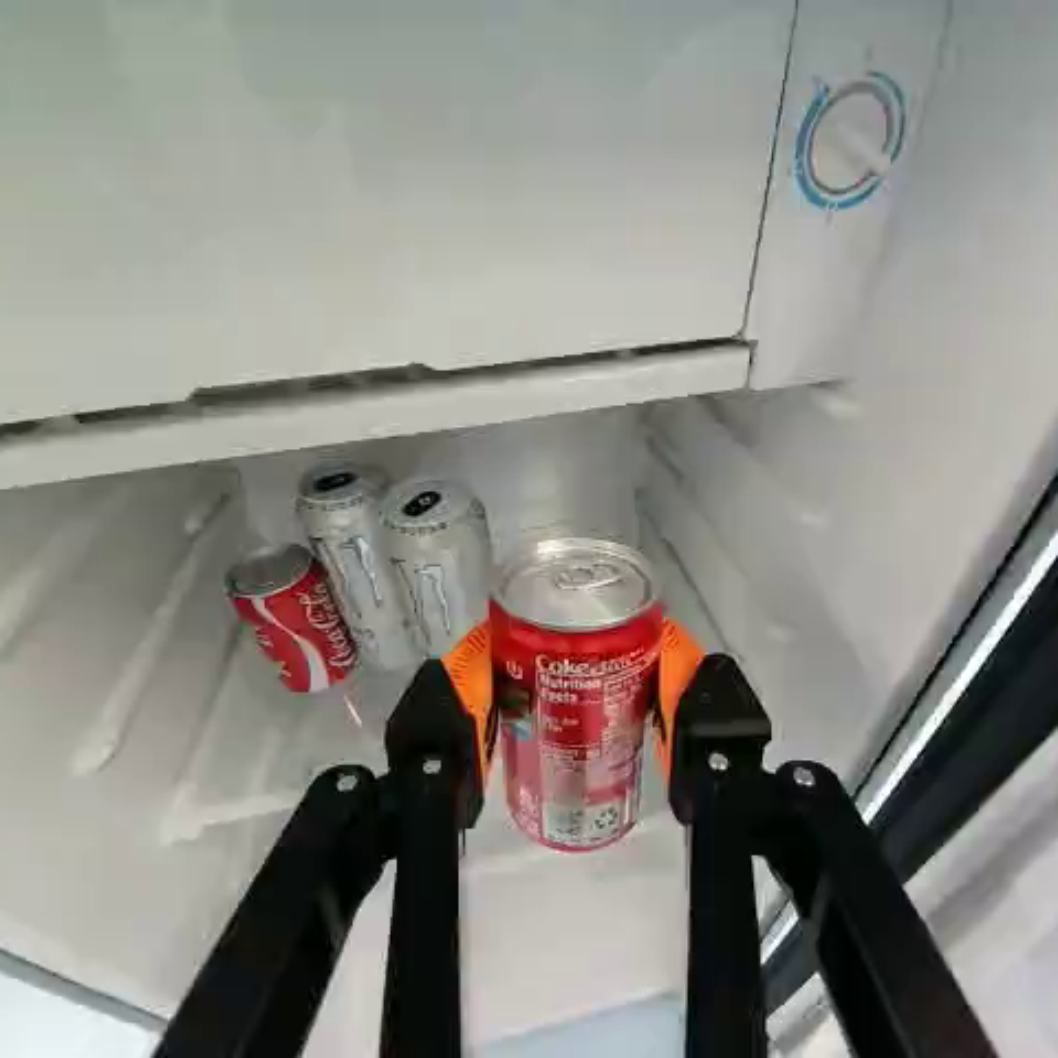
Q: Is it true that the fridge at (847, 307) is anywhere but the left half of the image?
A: Yes.
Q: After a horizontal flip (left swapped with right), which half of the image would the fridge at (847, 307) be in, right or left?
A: Left.
